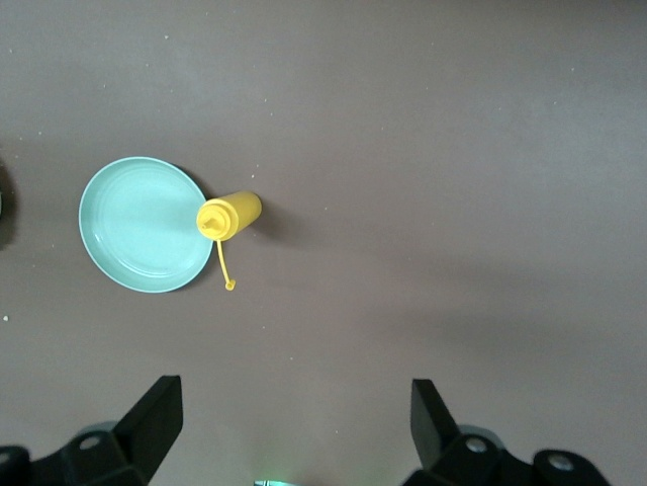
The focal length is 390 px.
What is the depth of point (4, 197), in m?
0.59
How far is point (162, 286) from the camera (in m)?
0.58
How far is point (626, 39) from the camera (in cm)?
50.2
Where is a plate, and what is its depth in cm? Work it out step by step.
Position in the image: (140, 205)
Opposite edges: (133, 157), (154, 292)
Apparent size = sqrt((154 - 133)^2 + (292 - 157)^2) = 137 px
Actual size ≈ 19.8 cm
Distance from the camera = focal length * actual size / apparent size = 390 * 19.8 / 137 = 56.4 cm
